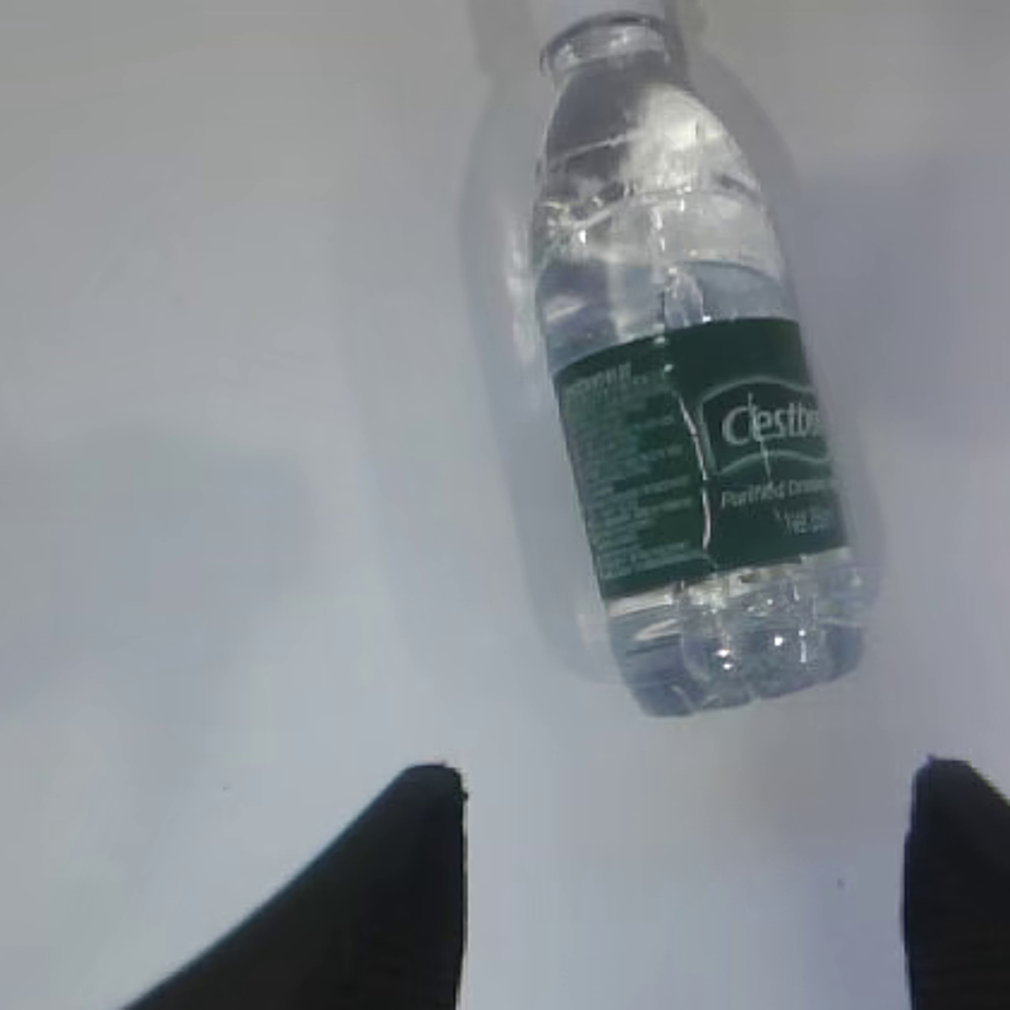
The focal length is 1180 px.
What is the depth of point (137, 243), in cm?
30.0
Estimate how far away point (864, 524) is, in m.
0.309
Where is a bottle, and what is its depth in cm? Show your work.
Pixel: (689, 401)
Endpoints: (552, 373), (795, 318)
Size in the image = √((795 - 552)² + (373 - 318)²) = 249 px
Actual size ≈ 5.6 cm
Distance = focal length · actual size / size in the image = 1180 · 5.6 / 249 = 26.5 cm
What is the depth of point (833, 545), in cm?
26.0
